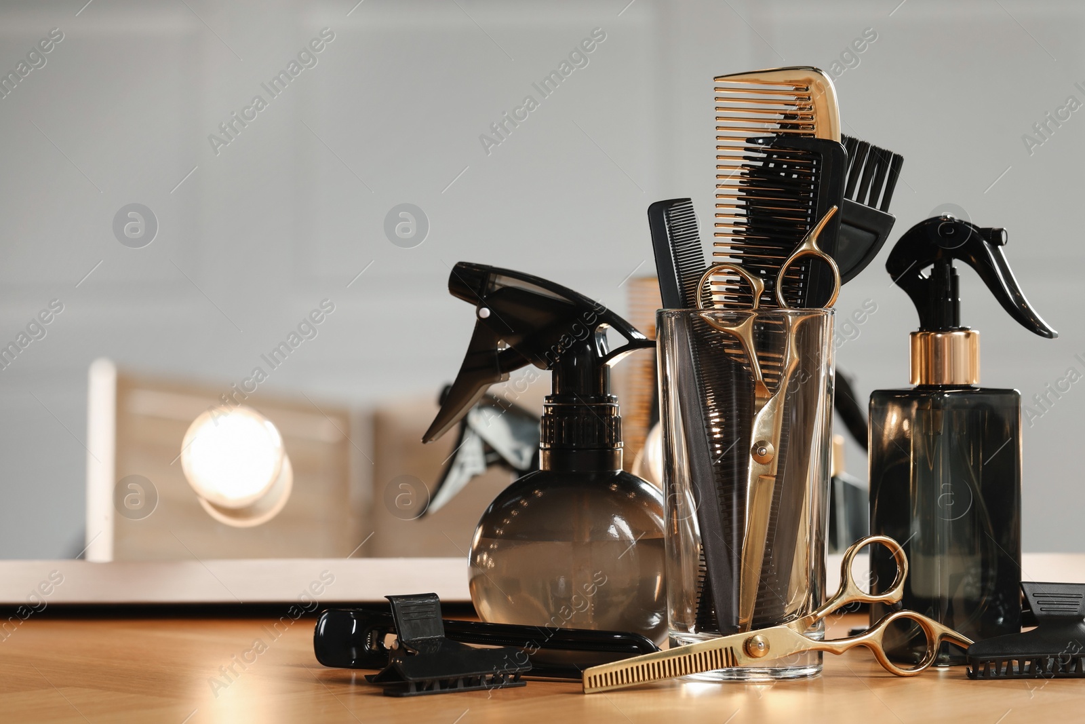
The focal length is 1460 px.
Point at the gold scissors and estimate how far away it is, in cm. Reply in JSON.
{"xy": [765, 408], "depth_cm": 58.7}
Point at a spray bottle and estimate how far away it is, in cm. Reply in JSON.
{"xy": [578, 480], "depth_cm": 64.3}
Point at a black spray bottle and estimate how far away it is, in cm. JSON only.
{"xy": [951, 450], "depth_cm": 61.8}
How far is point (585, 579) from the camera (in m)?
0.624
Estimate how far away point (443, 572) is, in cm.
81.5
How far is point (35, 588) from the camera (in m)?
0.780
